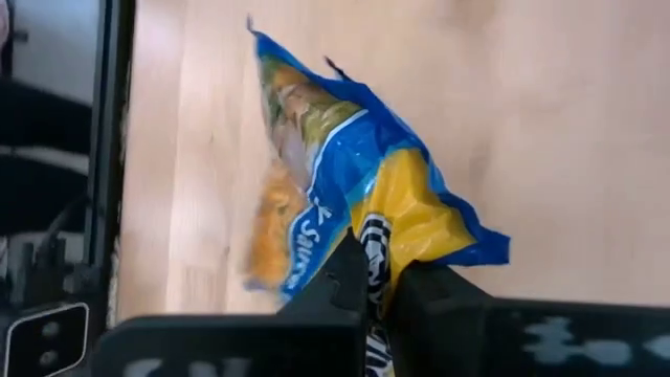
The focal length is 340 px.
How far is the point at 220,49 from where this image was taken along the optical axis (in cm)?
20.5

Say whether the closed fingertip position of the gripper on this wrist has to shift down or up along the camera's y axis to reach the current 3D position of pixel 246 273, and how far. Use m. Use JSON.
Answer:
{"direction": "down", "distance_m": 0.033}

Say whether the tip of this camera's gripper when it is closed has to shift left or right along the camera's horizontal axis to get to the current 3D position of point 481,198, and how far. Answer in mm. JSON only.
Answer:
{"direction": "right", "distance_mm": 58}

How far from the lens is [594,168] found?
14.3 cm

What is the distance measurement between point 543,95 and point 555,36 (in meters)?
0.03

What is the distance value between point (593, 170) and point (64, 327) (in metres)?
0.30

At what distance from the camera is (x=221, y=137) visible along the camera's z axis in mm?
207

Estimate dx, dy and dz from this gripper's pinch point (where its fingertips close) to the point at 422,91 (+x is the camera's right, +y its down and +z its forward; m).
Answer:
(0.032, -0.066, 0.056)

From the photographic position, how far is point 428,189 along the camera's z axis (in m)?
0.09

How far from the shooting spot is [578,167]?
0.14m

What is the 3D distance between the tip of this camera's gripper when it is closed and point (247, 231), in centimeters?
11.4

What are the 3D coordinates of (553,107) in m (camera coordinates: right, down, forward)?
(0.096, -0.035, 0.147)

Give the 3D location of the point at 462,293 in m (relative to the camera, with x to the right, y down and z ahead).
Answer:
(0.024, 0.020, 0.064)

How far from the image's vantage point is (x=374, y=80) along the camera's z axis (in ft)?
0.57

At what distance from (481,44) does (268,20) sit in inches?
4.58

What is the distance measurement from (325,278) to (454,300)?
0.03m

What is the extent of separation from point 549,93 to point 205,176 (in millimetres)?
190

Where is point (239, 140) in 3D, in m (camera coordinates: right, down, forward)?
(-0.057, -0.028, 0.203)

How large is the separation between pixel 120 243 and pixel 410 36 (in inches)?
9.22

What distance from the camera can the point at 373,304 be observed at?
8.5 cm

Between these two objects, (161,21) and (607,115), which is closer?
(607,115)

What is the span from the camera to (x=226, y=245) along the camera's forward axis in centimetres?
20.9

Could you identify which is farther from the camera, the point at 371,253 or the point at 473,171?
the point at 473,171

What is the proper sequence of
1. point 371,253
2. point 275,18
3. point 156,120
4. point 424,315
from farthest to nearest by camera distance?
point 156,120 > point 275,18 > point 371,253 > point 424,315

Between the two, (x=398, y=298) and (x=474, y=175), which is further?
(x=474, y=175)

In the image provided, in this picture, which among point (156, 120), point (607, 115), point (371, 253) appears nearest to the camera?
point (371, 253)

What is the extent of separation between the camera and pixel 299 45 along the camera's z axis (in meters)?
0.19
